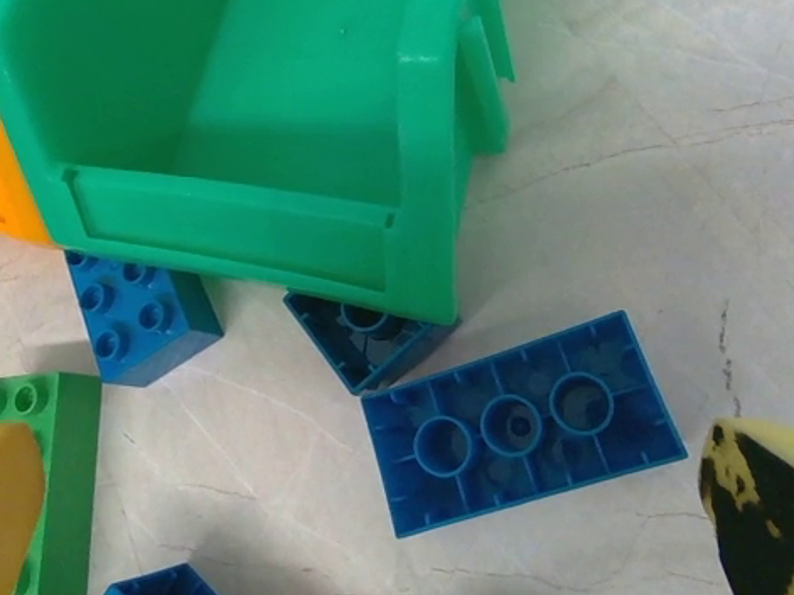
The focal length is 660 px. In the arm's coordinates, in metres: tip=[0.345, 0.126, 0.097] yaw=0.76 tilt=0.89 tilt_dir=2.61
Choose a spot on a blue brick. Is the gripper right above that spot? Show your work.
Blue brick: at (523, 422)
Spot straight below the gripper: (460, 461)
Gap right in the image: about 0.013 m
Gap up in the image: about 0.008 m
Image right, in the arm's axes = (cos(yaw), sin(yaw)) = (cos(0.76), sin(0.76)) = (0.725, 0.689)
Image up, in the arm's axes = (-sin(yaw), cos(yaw)) = (-0.689, 0.725)
Move = gap right * image right + gap up * image up = 0.013 * (0.725, 0.689) + 0.008 * (-0.689, 0.725) = (0.004, 0.015) m
Target = tip + move = (0.345, 0.126) + (0.004, 0.015) = (0.349, 0.141) m
Length of the move = sqrt(0.004^2 + 0.015^2) = 0.016 m
Lined up (within 0.02 m)? 0.016 < 0.02, so yes
